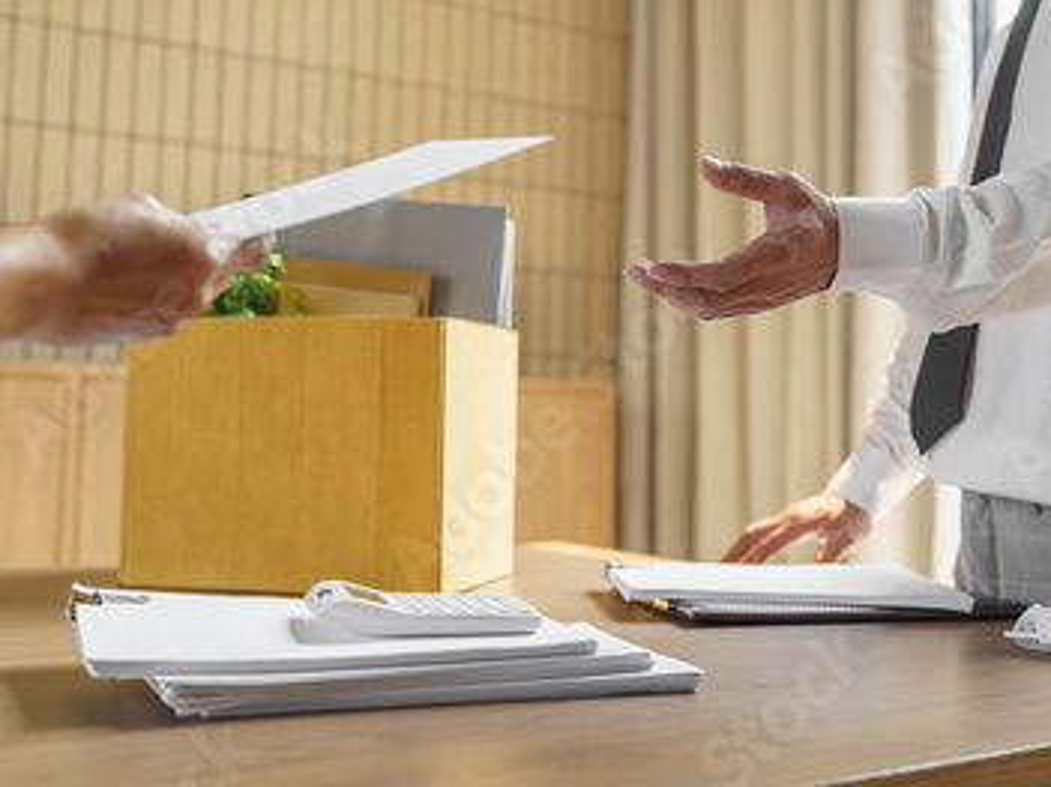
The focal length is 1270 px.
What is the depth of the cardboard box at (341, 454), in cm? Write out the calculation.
Edges: (124, 454), (517, 454)
Real span ≈ 36.7 cm
Span in the image = 517 - 124 = 393 px
Depth = focal length × real span / span in the image = 1270 × 36.7 / 393 = 118.6 cm
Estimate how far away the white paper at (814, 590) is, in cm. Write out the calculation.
Edges: (609, 581), (965, 593)
Real span ≈ 31.4 cm
Span in the image = √((965 - 609)² + (593 - 581)²) = 356 px
Depth = focal length × real span / span in the image = 1270 × 31.4 / 356 = 112.0 cm
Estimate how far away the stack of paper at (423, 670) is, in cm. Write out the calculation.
Edges: (79, 651), (698, 682)
Real span ≈ 34.8 cm
Span in the image = √((698 - 79)² + (682 - 651)²) = 620 px
Depth = focal length × real span / span in the image = 1270 × 34.8 / 620 = 71.3 cm
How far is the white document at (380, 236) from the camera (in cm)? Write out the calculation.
Edges: (276, 246), (513, 266)
Real span ≈ 24.6 cm
Span in the image = √((513 - 276)² + (266 - 246)²) = 238 px
Depth = focal length × real span / span in the image = 1270 × 24.6 / 238 = 131.3 cm
